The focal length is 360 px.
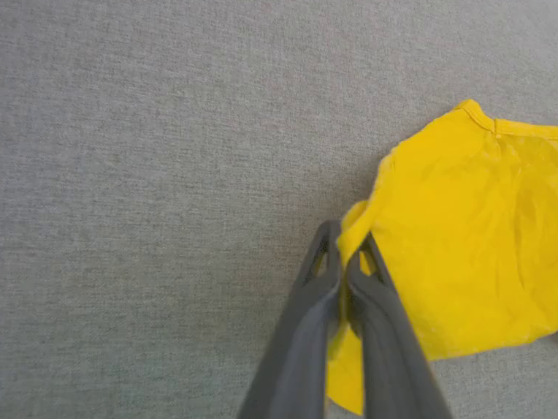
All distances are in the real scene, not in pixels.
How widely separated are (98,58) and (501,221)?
218 mm

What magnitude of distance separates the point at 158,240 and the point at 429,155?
151 mm

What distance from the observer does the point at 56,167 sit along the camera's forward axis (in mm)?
151

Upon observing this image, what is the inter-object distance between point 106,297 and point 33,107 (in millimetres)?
82

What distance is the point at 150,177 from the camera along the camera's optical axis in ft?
0.524

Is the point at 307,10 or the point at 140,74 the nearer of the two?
the point at 140,74

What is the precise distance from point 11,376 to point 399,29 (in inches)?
10.60

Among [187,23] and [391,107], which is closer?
[187,23]

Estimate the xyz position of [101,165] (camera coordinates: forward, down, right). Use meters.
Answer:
(0.156, -0.018, -0.072)

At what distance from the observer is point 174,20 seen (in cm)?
18.2

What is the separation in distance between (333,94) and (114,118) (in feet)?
0.360

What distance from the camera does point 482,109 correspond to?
233 mm

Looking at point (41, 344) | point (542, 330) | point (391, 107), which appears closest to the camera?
point (41, 344)

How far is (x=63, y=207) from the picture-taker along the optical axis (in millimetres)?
148

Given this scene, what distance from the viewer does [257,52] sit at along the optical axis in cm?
19.1

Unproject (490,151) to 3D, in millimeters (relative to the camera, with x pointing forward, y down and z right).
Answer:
(209, -37, 134)

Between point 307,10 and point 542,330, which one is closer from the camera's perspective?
point 542,330

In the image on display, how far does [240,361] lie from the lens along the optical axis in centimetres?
15.4

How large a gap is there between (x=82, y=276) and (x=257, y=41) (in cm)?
13.9

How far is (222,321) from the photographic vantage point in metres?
0.155

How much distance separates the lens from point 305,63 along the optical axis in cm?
19.8

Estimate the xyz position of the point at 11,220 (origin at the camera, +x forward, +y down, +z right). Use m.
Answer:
(0.143, 0.004, -0.098)

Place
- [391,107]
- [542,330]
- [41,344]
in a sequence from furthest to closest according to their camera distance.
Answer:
[391,107], [542,330], [41,344]
